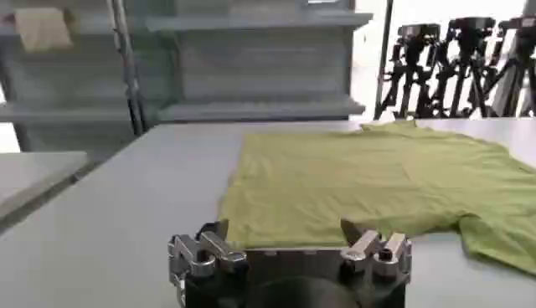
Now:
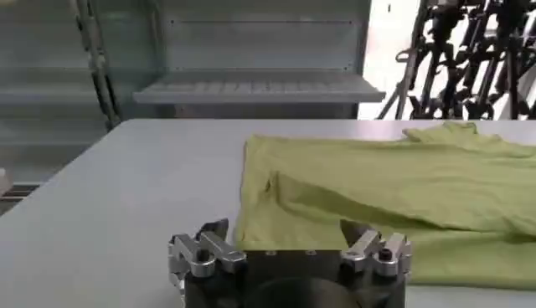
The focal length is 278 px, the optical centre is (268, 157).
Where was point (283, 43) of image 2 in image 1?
[281, 69]
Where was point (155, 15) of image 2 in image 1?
[175, 50]
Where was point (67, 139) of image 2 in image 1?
[98, 155]
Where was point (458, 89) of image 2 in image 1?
[432, 103]
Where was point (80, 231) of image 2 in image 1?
[140, 176]
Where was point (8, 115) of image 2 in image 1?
[52, 135]
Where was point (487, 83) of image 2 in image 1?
[456, 97]
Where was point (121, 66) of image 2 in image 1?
[149, 90]
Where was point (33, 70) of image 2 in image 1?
[75, 98]
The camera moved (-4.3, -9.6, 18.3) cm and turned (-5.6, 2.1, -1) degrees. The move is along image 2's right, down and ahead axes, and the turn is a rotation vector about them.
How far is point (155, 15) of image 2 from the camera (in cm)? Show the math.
In image 1: (175, 50)
Lens distortion: small
Without the rotation = (175, 50) rotated by (5.6, -2.1, 1) degrees = (161, 14)
Shift in x = 161 - 155 = 6 px, too small to triangulate
Depth ≈ 116.1 cm
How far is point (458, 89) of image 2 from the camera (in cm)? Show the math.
In image 1: (432, 103)
Lens distortion: small
Without the rotation = (432, 103) rotated by (5.6, -2.1, 1) degrees = (423, 78)
Shift in x = 423 - 458 = -35 px
Pixels from centre = 423 - 268 = 155 px
Depth = (focal length · move right - pixels from centre · move ahead) / shift = (278 · (-4.3) - 155 · 18.3) / (-35) = (-1195.4 - 2836.5) / (-35) = -4031.9 / (-35) = 115.2 cm
